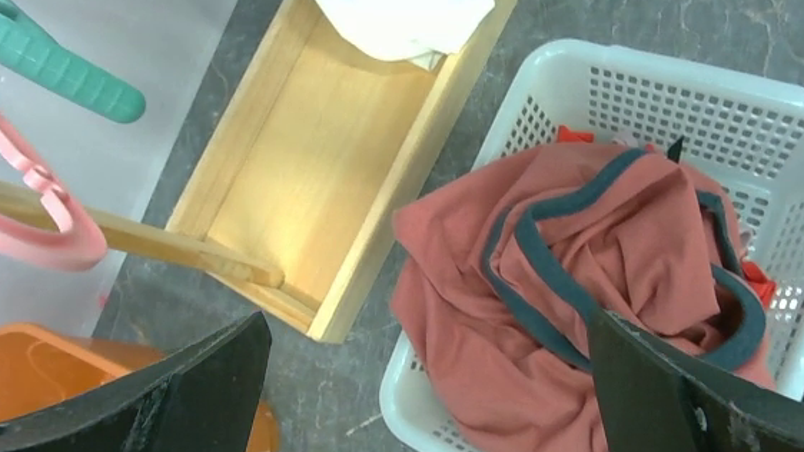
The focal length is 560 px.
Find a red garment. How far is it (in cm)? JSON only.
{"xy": [640, 249], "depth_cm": 35.3}
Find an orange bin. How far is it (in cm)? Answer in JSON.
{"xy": [35, 368], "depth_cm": 56.1}
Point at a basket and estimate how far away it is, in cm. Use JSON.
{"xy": [794, 156], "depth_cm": 42.7}
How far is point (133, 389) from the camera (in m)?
0.093
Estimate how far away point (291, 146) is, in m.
0.641
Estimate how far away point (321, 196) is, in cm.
61.6
